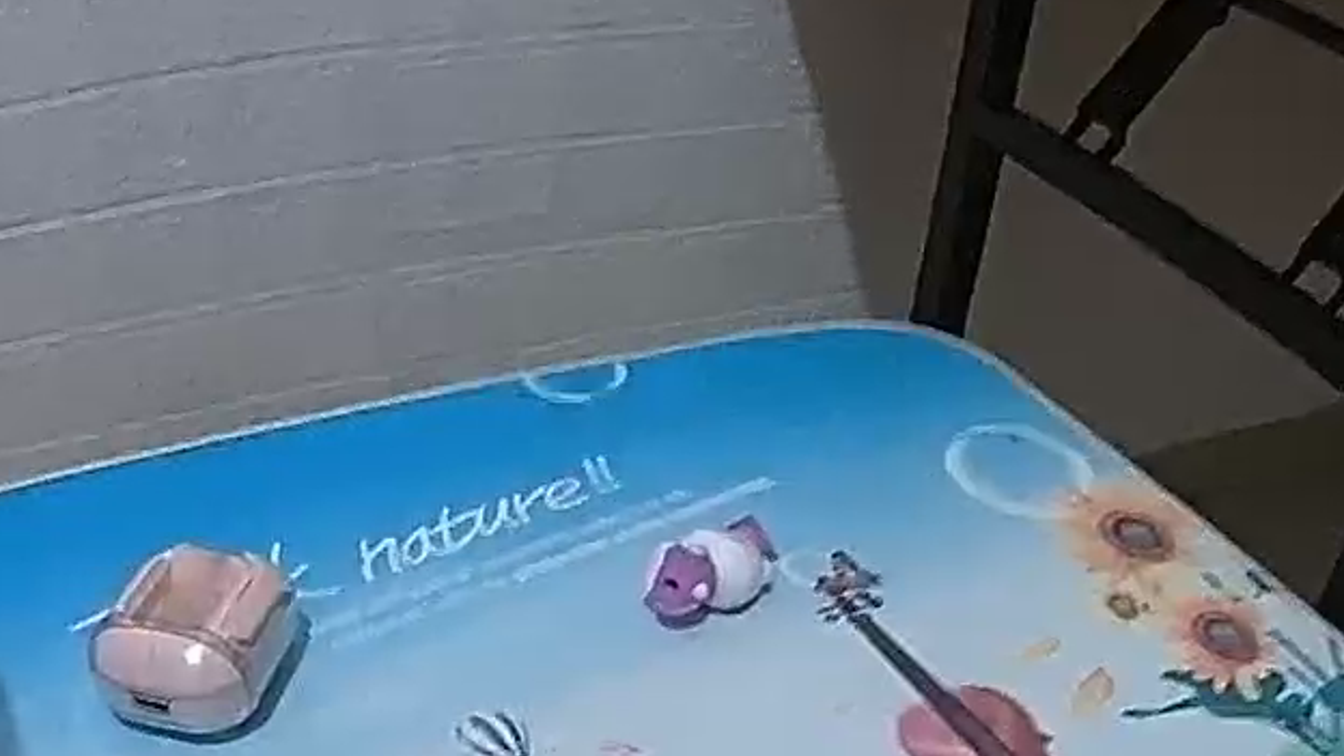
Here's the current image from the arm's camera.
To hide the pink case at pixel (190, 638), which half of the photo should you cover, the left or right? Left
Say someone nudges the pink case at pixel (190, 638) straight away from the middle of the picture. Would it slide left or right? Left
